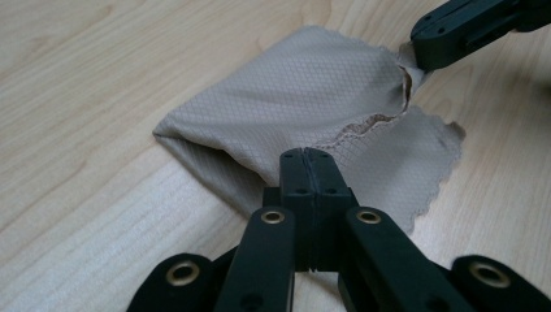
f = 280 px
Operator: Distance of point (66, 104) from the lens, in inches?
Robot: roughly 6.2 inches
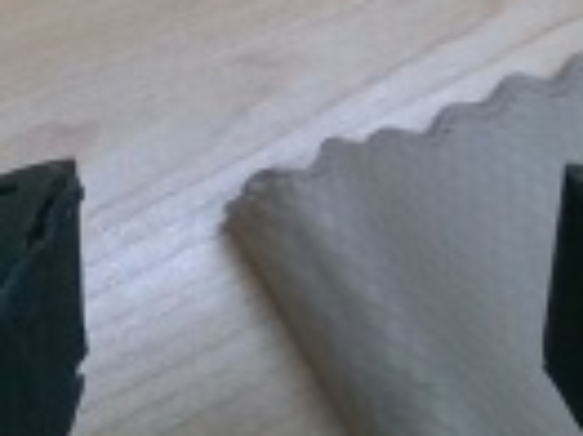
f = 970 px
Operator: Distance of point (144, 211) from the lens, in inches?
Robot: roughly 5.8 inches
